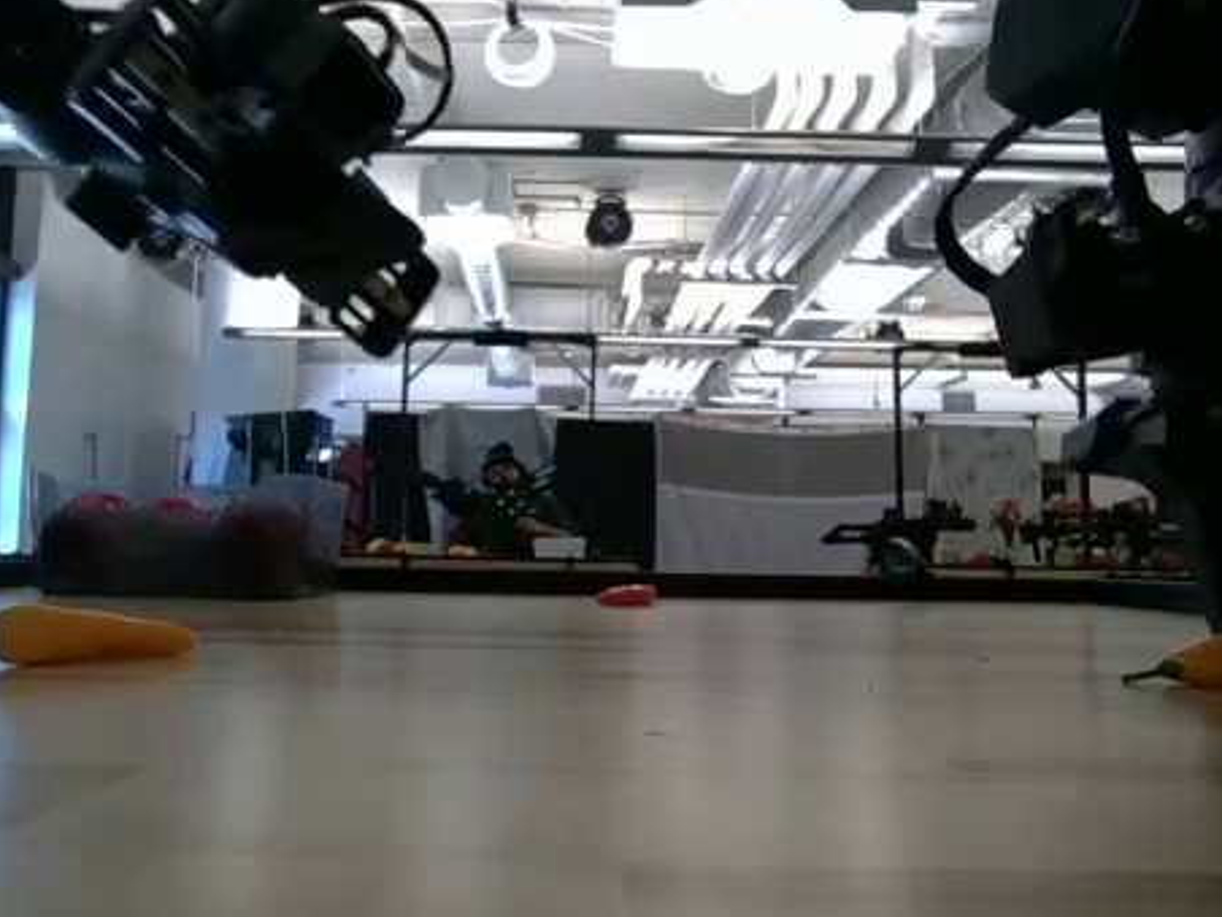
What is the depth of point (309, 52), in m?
0.37
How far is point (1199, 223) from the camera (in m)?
0.24
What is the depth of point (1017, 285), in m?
0.28
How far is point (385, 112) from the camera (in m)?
0.41
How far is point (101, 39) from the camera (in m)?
0.30
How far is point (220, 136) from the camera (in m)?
0.34
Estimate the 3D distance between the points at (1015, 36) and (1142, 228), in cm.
7.6
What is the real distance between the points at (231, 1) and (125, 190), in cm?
10.6
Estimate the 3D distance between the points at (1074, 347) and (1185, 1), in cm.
9.7
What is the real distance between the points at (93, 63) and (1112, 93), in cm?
32.4
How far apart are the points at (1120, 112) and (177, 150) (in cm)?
32.6
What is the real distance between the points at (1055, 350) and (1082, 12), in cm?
9.6
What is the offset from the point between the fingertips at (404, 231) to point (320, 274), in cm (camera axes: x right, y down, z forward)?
-4.1, 0.8, 3.6
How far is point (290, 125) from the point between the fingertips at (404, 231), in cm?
7.0
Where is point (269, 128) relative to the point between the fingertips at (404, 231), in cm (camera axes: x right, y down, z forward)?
-5.5, -4.4, 1.4
